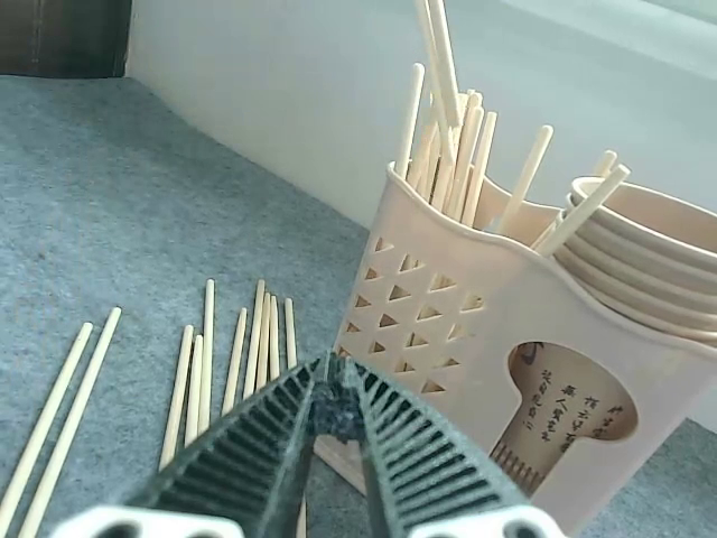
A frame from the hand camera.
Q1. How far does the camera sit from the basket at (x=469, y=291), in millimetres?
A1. 197 mm

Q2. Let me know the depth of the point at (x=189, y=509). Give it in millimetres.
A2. 79 mm

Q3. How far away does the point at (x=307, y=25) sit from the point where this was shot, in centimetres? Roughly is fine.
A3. 52 cm

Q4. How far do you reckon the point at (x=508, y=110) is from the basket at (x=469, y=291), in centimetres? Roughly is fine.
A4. 30 cm

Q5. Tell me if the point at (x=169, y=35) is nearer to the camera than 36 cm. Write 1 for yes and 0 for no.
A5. 0

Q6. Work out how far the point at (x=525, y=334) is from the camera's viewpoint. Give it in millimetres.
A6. 190 mm

